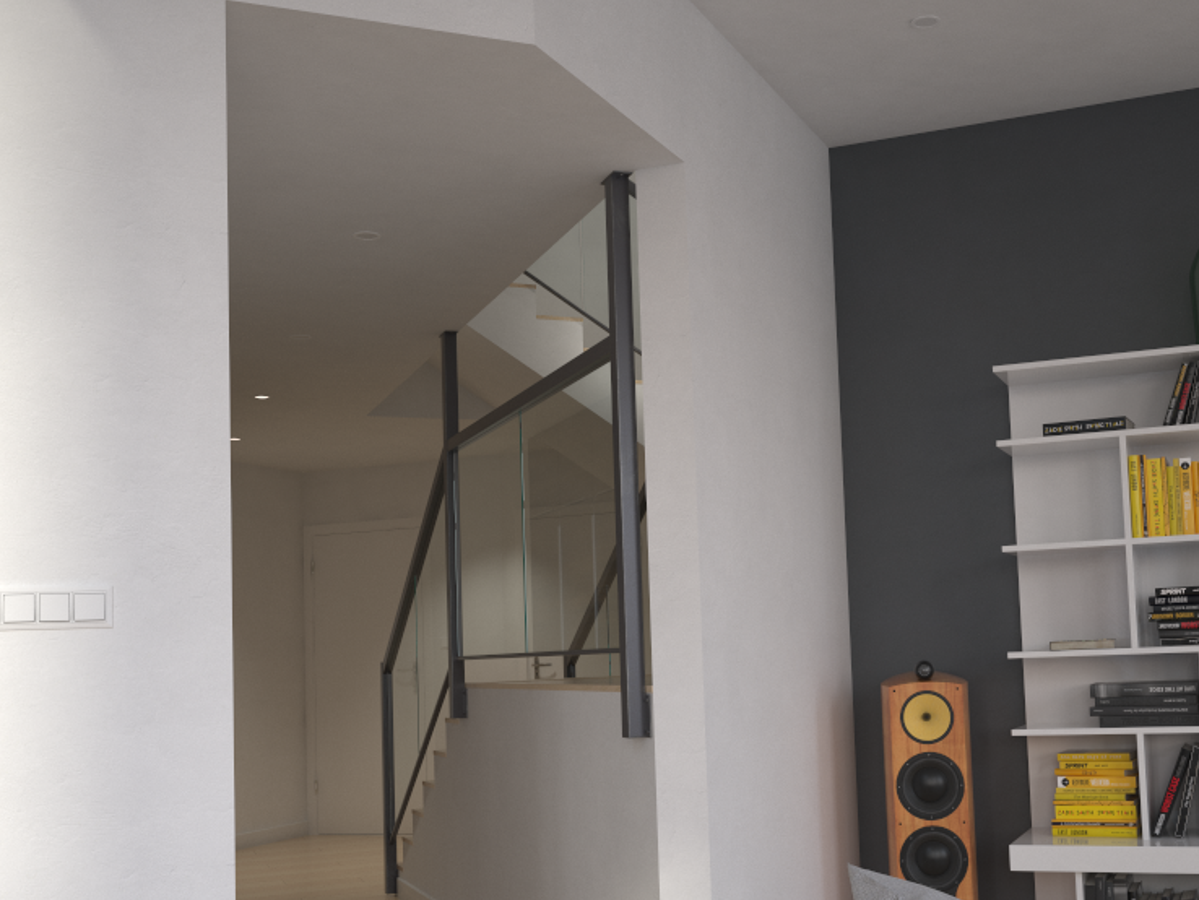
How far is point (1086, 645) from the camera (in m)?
4.755
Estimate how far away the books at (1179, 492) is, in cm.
470.2
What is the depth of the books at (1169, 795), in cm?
466.8
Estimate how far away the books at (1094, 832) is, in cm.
472.8
